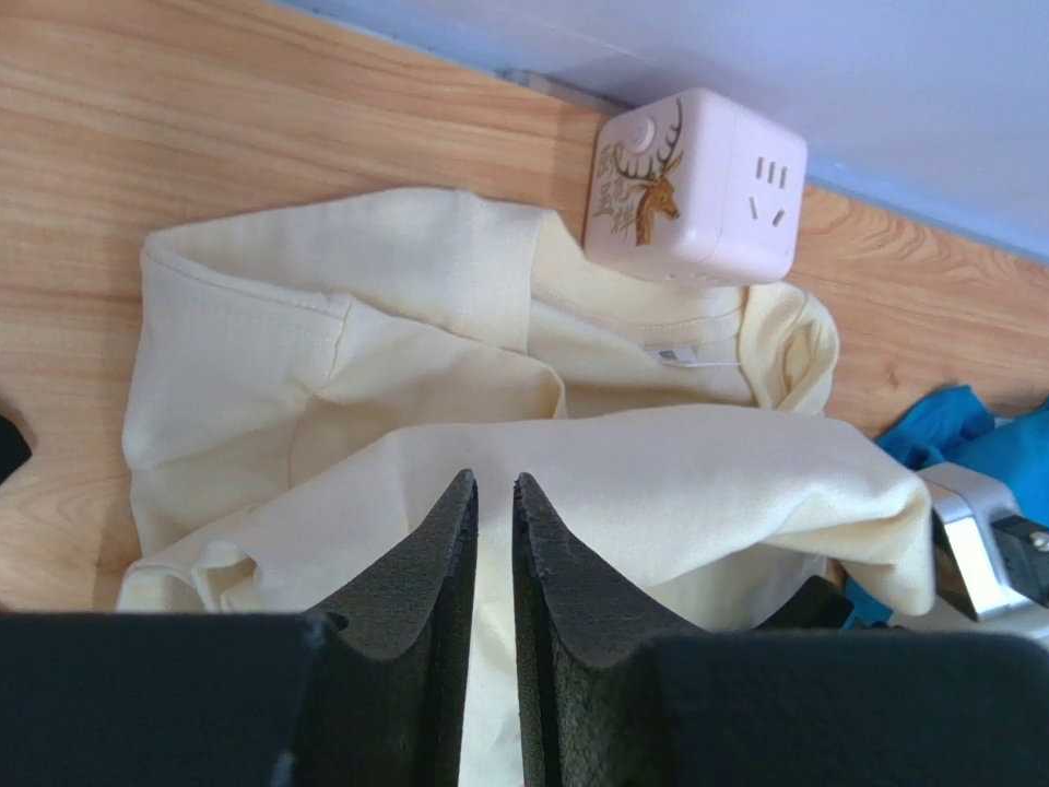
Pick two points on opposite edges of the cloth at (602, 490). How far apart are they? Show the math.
Real size ≈ 24.8 cm
Endpoints: (132, 478), (926, 499)
Size in pixels = √((926 − 132)² + (499 − 478)²) = 794 px
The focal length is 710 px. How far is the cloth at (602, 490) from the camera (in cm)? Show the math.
Distance = focal length × real size / size in pixels = 710 × 24.8 / 794 = 22.2 cm
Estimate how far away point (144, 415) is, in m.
0.196
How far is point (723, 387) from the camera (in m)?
0.314
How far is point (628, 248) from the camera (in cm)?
25.3
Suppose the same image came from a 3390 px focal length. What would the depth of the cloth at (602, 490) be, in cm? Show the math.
Distance = focal length × real size / size in pixels = 3390 × 24.8 / 794 = 105.9 cm
